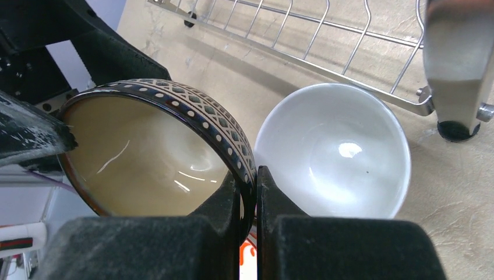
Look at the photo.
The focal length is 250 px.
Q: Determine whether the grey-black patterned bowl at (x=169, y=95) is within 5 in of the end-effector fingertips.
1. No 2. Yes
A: 2
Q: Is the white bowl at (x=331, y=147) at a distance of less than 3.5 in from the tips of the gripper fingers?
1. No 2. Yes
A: 1
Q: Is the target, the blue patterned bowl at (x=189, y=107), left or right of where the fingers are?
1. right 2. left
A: 2
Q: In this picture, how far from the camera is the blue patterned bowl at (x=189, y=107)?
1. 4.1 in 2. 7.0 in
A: 1
